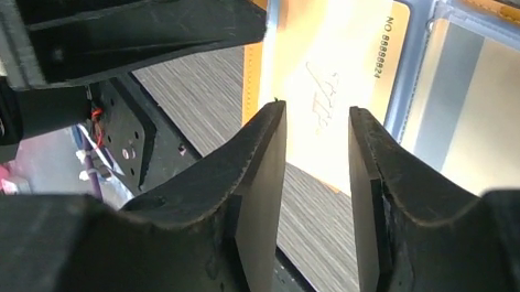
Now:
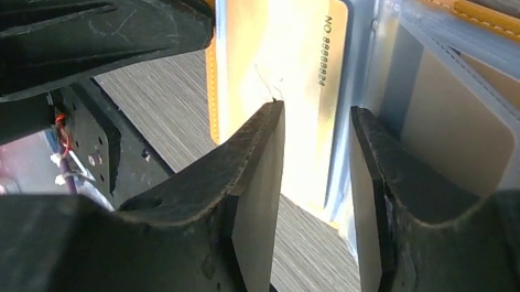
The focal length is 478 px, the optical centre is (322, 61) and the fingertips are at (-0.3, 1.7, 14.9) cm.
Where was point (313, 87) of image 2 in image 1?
[368, 79]
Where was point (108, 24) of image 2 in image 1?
[170, 14]
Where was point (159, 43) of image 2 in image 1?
[216, 35]
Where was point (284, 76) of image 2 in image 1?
[338, 71]
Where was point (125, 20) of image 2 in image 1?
[186, 10]
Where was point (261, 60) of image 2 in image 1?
[312, 57]
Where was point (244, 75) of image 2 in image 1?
[291, 72]
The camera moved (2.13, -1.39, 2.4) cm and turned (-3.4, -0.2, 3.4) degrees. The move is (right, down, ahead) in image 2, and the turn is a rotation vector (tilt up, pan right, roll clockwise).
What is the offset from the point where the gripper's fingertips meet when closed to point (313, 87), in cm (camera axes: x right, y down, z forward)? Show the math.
Match in image 1: (368, 79)
Lens distortion: small
Without the rotation = (368, 79) rotated by (3.4, 0.2, -3.4) degrees = (370, 48)
Disparity in x = 370 − 313 = 57 px
Pixels from centre = 370 − 322 = 48 px
Depth = (focal length × move right − pixels from centre × move ahead) / disparity = (478 × 2.13 − 48 × 2.4) / 57 = (1018.14 − 115.2) / 57 = 902.94 / 57 = 15.8 cm
Right of the camera = (x − centre x) × depth / focal length = (313 − 322) × 15.8 / 478 = -0.3 cm
Down from the camera = (y − centre y) × depth / focal length = (87 − 61) × 15.8 / 478 = 0.9 cm
From the fingertips = (right, down, depth) − fingertips = (-0.3, 0.9, 15.8) − (-0.3, 1.7, 14.9) = (0.0, -0.8, 0.9) cm
If I closed now, would that point be between the fingertips? maybe
